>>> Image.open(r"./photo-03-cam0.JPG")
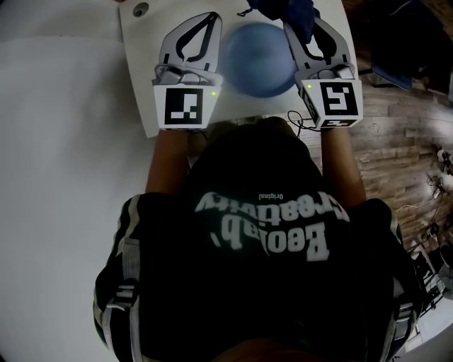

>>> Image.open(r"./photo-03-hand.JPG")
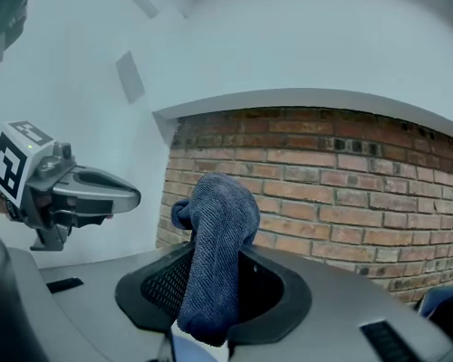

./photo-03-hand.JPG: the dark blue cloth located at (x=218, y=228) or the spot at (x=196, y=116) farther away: spot at (x=196, y=116)
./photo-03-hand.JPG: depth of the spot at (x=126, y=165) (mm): 500
